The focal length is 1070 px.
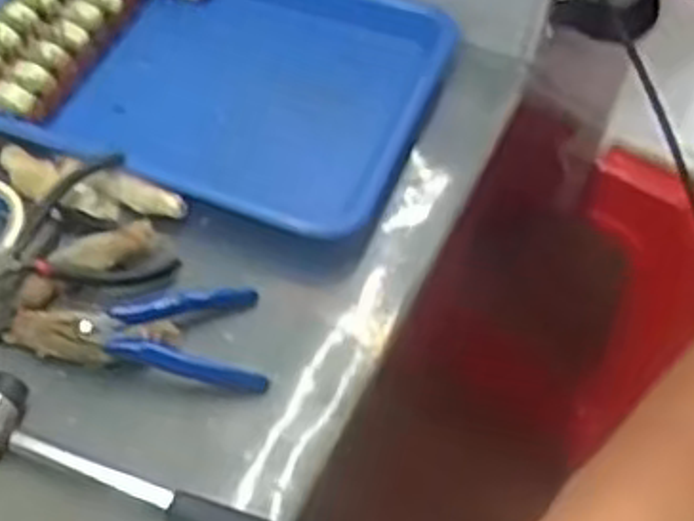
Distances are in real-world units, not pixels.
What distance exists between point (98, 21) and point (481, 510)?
0.826 m

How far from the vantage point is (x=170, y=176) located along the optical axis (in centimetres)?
68.1

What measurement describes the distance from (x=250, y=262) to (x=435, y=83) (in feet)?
0.656

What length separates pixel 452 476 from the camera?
52.59 inches

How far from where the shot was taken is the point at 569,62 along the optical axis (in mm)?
1167

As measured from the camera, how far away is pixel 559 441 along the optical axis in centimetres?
133.9

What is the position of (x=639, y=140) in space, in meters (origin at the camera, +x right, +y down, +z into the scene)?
(0.288, -0.124, 1.150)

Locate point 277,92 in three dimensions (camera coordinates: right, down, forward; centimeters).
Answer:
(-5.1, -12.2, 77.3)

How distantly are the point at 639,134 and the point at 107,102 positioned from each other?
0.607 meters

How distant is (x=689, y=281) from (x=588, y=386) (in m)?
0.165

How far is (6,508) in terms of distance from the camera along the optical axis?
547mm

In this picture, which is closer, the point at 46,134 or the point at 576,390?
the point at 46,134

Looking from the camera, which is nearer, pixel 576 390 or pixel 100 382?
pixel 100 382

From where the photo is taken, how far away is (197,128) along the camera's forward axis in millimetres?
729

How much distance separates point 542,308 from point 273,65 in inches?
22.53

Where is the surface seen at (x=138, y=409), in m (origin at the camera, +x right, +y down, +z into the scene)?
(-0.116, 0.083, 0.589)

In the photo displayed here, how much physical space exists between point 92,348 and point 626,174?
72.2 centimetres

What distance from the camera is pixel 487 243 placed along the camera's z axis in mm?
1203

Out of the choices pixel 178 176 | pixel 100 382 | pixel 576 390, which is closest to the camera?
pixel 100 382

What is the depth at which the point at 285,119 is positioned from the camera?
0.754 m

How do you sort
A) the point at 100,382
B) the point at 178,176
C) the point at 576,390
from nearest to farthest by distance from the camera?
the point at 100,382 → the point at 178,176 → the point at 576,390

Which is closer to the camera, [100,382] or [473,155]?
[100,382]

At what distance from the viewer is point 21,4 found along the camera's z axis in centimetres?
75.2
